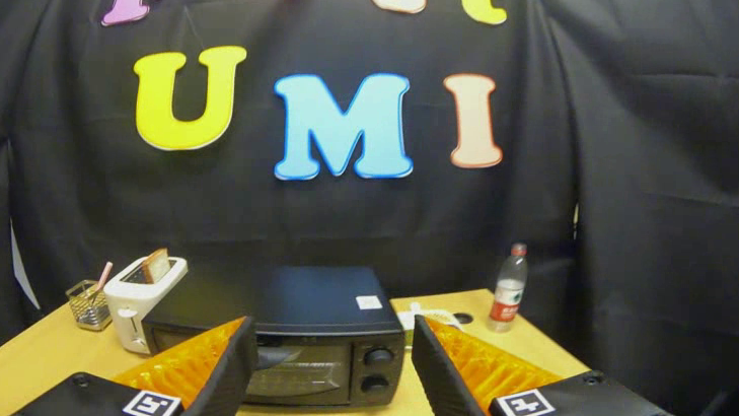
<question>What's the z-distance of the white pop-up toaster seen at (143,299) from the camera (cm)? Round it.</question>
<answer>41</answer>
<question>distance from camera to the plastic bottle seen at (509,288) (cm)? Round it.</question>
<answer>62</answer>
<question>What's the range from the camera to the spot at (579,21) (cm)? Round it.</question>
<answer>77</answer>
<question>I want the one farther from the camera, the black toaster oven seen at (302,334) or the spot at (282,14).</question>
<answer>spot at (282,14)</answer>
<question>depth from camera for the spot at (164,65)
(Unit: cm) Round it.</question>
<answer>75</answer>
